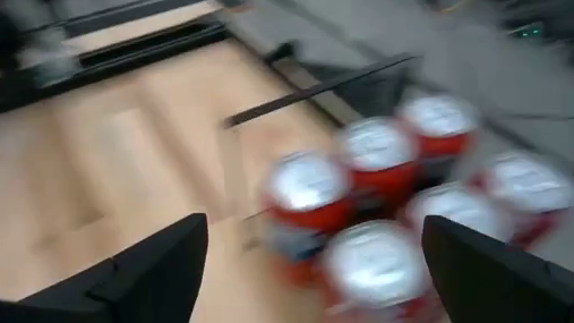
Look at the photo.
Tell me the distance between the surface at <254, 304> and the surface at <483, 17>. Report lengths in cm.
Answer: 289.5 centimeters.
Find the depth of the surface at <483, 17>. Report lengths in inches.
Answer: 102.6 inches.
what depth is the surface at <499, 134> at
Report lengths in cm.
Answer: 172.2 centimeters.
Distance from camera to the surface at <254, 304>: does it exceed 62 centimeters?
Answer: No.
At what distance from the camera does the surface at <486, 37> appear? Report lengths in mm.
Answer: 2420 millimeters.
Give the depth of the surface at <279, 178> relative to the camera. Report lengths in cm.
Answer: 26.4 centimeters.
